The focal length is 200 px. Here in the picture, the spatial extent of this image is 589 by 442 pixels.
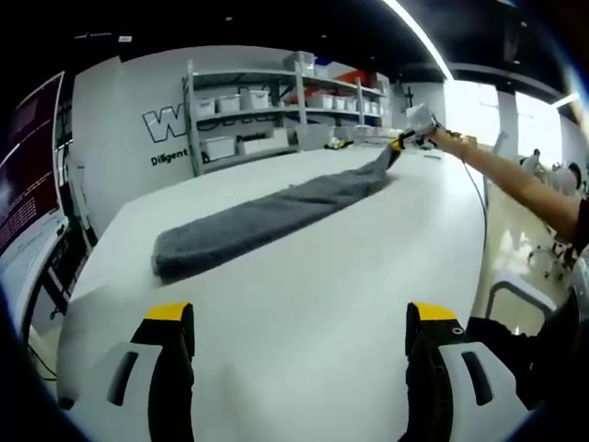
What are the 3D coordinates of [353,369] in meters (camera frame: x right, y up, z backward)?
(0.042, -0.113, -0.112)

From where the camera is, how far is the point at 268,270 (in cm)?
23.5

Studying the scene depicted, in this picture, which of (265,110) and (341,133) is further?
(341,133)

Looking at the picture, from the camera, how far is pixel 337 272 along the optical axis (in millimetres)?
220

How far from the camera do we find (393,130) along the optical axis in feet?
3.607

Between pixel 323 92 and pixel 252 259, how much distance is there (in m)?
4.108

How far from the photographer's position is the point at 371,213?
0.350 metres

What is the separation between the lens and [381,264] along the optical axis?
21.9 cm

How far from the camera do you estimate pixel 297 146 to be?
8.517 feet

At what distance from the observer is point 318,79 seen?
98.57 inches

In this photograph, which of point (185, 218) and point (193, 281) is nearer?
point (193, 281)

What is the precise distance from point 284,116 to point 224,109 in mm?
1257

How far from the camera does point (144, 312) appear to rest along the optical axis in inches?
6.37

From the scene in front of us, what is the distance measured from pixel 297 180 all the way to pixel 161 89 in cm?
264.5

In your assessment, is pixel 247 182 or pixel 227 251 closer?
pixel 227 251

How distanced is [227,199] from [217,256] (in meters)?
0.303

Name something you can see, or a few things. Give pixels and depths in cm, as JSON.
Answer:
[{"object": "white table", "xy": [304, 313], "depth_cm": 17.1}]

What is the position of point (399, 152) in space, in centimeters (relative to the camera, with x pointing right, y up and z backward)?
(32.0, 21.4, -53.4)
